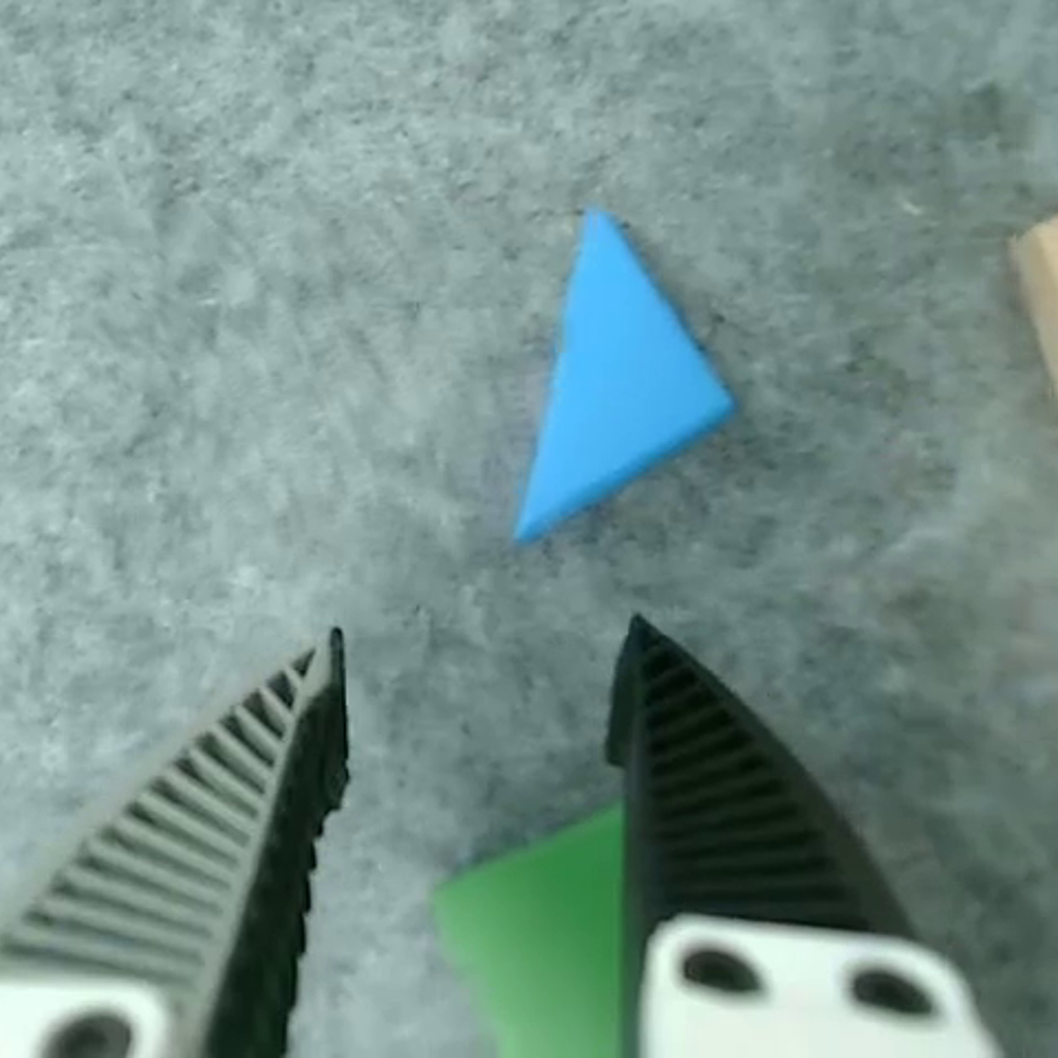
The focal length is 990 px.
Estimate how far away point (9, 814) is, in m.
0.150
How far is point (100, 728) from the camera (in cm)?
14.9
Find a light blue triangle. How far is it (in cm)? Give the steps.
Location: (618, 378)
Endpoints: (551, 374), (728, 412)
Apparent size = √((728 - 551)² + (412 - 374)²) = 181 px
True size ≈ 2.5 cm
Distance = focal length · true size / apparent size = 990 · 2.5 / 181 = 13.7 cm
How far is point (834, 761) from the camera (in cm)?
13.3
